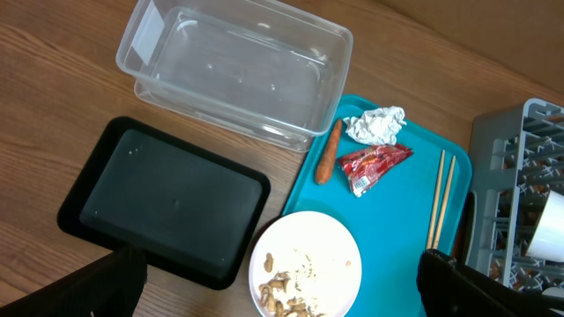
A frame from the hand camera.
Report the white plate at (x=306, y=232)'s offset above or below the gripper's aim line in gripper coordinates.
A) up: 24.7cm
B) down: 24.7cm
B

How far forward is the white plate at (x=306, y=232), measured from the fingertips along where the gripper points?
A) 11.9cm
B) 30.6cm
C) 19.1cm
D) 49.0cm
B

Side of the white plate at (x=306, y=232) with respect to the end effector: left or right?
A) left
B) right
B

